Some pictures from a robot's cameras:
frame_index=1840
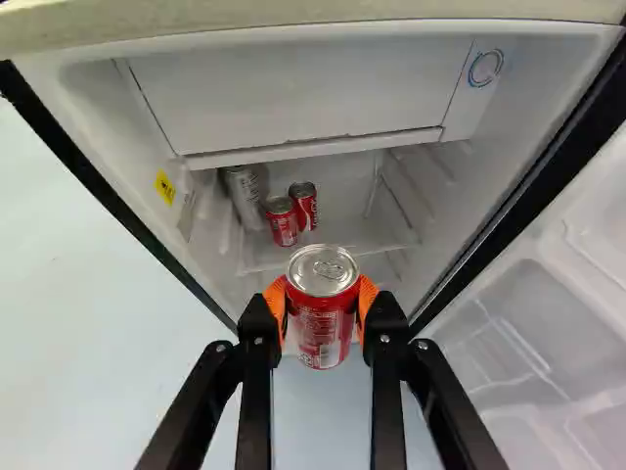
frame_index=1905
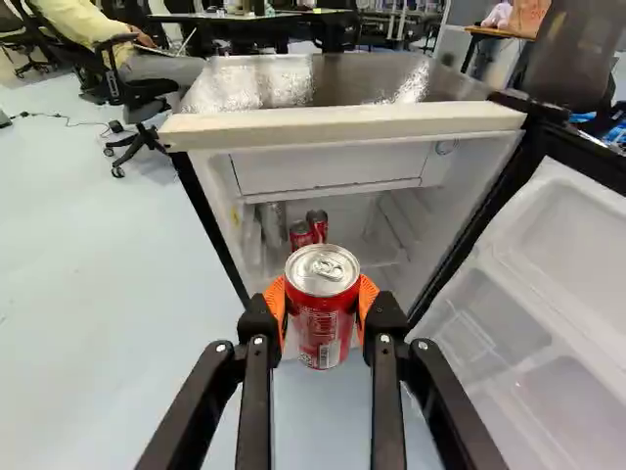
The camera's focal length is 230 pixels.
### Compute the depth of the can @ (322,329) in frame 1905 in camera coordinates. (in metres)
0.170

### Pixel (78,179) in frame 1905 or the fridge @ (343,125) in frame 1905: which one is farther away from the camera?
pixel (78,179) in frame 1905

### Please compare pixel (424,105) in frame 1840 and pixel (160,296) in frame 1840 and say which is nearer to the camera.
pixel (424,105) in frame 1840

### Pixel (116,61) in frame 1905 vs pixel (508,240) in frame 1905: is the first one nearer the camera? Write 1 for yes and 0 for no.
0

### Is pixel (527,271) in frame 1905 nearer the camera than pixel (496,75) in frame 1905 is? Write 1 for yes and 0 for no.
1

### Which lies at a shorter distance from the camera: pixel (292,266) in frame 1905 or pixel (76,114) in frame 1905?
pixel (292,266) in frame 1905

